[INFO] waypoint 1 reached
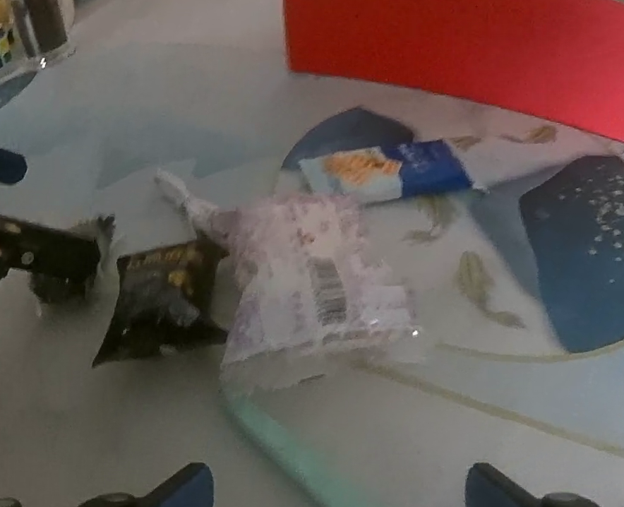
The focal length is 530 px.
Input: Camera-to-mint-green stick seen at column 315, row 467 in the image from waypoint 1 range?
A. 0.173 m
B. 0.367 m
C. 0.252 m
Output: A.
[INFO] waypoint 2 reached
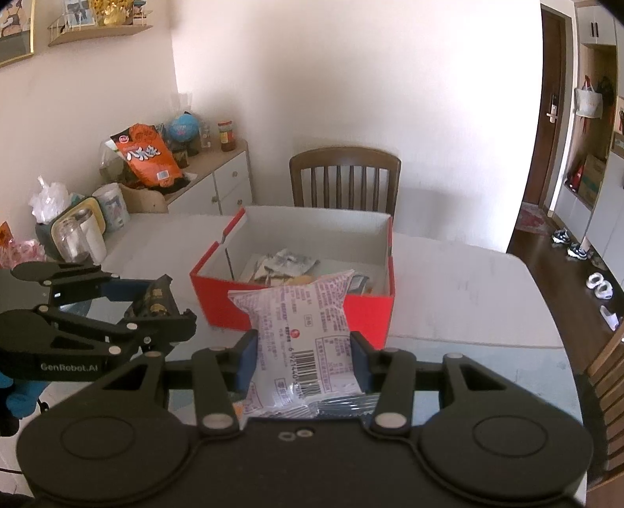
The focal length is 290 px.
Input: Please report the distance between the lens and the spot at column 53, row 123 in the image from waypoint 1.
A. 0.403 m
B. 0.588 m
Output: A.
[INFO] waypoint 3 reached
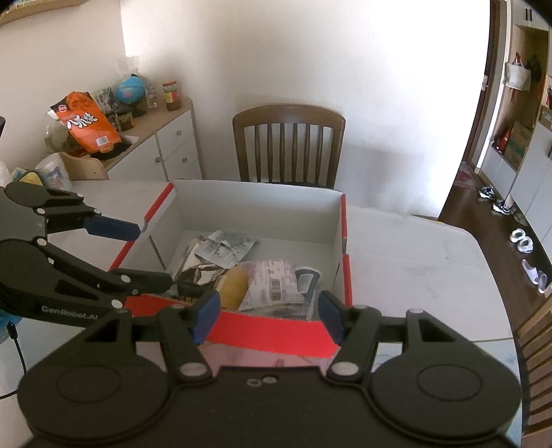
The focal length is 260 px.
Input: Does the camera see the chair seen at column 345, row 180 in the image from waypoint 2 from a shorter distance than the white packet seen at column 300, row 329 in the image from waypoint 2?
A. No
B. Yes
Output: A.
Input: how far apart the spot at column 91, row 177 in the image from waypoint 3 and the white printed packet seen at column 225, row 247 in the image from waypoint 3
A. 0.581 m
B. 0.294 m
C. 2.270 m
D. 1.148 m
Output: A.
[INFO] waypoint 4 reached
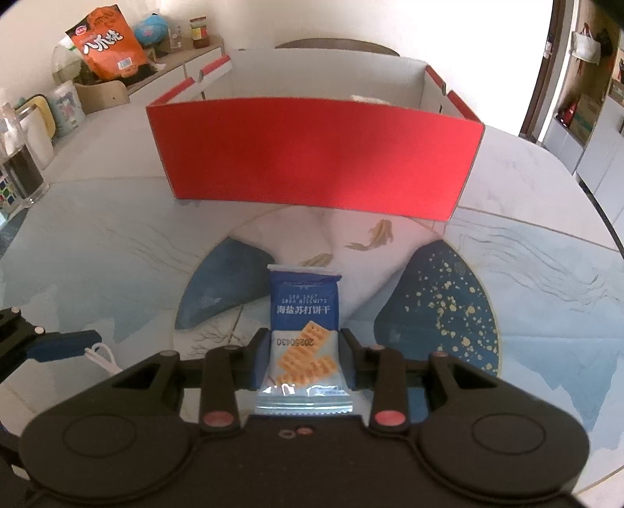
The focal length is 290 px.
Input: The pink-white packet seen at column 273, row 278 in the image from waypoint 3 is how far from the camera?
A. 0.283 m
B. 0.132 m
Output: A.
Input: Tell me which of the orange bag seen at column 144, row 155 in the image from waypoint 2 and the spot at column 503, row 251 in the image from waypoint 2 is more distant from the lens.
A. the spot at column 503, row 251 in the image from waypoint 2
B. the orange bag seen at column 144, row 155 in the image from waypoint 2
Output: A.
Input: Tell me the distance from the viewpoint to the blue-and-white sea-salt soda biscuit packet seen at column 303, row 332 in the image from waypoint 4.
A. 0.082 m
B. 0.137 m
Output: B.
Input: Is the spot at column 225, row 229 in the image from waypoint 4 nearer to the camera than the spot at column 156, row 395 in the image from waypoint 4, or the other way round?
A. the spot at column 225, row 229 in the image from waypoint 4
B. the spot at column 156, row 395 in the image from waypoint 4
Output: B.
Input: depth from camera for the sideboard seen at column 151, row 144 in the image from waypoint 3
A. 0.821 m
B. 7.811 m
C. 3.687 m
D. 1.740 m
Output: A.
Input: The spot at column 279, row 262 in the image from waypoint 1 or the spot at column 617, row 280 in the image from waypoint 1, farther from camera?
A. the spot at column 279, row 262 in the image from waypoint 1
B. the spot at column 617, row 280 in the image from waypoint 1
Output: B.
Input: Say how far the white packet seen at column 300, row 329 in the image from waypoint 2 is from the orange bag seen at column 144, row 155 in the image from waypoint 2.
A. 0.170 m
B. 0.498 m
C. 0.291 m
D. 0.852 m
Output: D.
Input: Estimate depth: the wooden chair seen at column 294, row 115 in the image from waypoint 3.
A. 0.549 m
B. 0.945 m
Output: B.
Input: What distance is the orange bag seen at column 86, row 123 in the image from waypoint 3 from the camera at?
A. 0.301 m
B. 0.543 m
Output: B.
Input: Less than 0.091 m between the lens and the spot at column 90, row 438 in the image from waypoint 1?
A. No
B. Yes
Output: A.
